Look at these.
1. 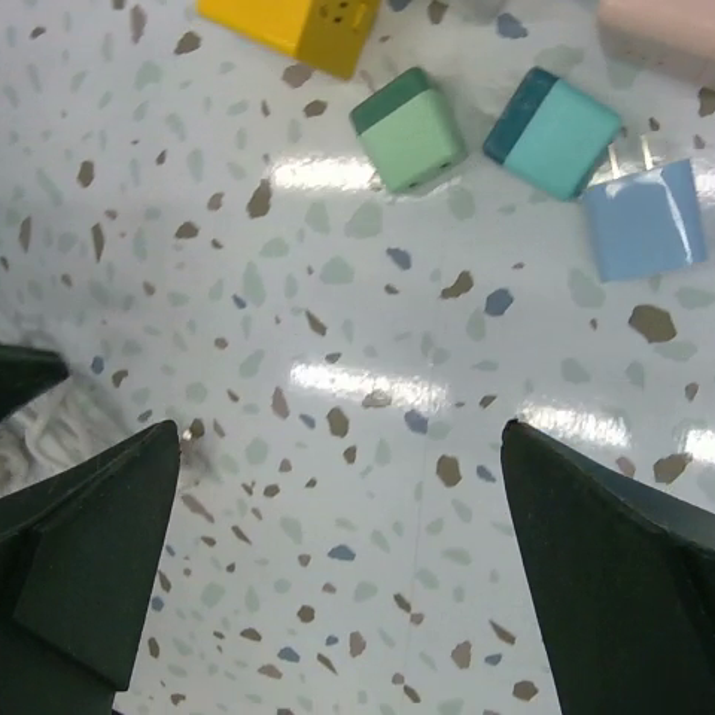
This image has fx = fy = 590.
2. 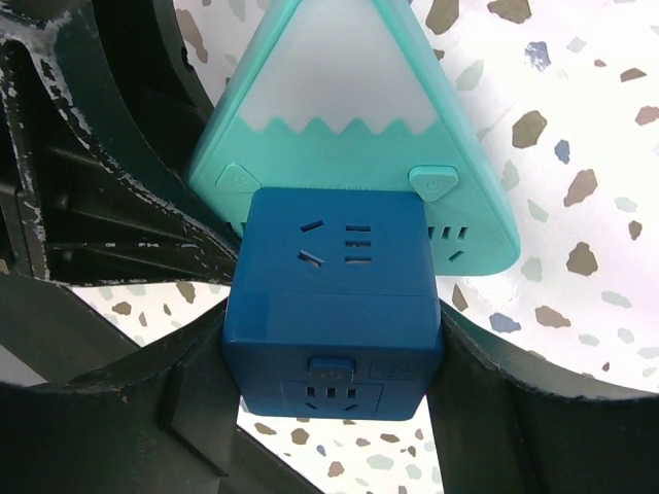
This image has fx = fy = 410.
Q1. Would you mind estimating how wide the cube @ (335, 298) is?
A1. 0.057m.

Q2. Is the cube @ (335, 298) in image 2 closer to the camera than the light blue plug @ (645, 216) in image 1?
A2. Yes.

